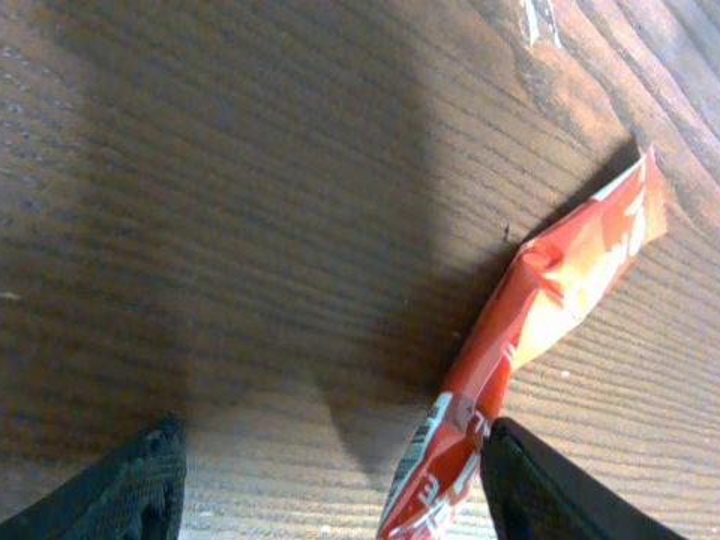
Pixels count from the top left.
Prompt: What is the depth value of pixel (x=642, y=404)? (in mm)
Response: About 214 mm

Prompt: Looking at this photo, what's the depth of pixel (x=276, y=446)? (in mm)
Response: About 117 mm

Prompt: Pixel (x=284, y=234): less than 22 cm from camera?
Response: Yep

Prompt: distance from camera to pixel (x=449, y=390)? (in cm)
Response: About 12.3 cm

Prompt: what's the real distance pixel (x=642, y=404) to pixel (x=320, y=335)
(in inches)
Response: About 6.5 in

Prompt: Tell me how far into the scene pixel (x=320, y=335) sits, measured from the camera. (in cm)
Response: About 12.1 cm

